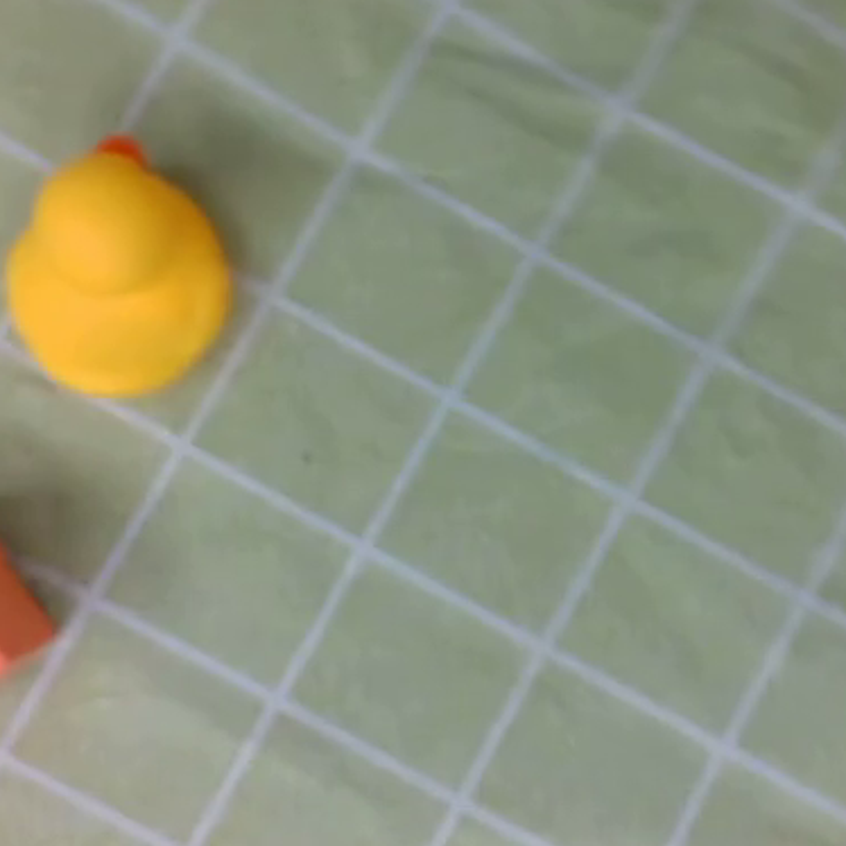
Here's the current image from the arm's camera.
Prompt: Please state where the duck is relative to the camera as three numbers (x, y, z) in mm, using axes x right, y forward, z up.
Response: -77, 293, 34

